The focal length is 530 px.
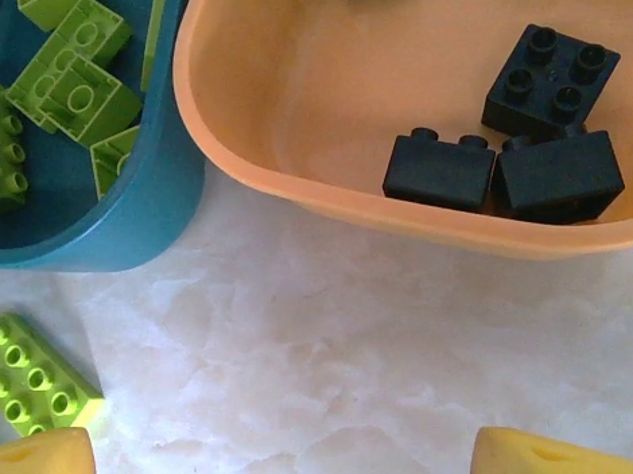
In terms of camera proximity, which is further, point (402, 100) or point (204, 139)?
point (402, 100)

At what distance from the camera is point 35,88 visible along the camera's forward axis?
9.64 inches

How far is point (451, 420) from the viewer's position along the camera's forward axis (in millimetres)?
181

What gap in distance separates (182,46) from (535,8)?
0.136 meters

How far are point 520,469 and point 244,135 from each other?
5.85 inches

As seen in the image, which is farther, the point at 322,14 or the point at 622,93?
the point at 322,14

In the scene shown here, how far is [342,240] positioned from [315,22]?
3.80 inches

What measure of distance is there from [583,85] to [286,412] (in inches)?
5.99

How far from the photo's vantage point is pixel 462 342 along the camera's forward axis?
187 mm

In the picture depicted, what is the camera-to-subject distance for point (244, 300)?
21.0cm

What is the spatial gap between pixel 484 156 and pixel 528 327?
0.061 metres

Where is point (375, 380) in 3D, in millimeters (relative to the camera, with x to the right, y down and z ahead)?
(21, 52, 190)

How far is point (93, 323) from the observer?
22.3cm

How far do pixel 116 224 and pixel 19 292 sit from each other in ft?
0.347

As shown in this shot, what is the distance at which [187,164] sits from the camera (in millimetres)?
194

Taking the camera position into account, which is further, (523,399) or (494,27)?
(494,27)

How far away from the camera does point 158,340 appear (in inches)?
8.41

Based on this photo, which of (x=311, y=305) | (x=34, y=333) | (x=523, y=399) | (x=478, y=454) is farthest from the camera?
(x=34, y=333)

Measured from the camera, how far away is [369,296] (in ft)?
0.653

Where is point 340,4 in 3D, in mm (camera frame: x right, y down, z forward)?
(10, -99, 231)

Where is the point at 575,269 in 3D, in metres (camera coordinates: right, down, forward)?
(0.088, 0.011, 0.186)

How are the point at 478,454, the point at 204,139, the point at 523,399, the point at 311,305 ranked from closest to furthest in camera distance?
the point at 478,454
the point at 204,139
the point at 523,399
the point at 311,305

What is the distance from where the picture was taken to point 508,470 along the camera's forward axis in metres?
0.082
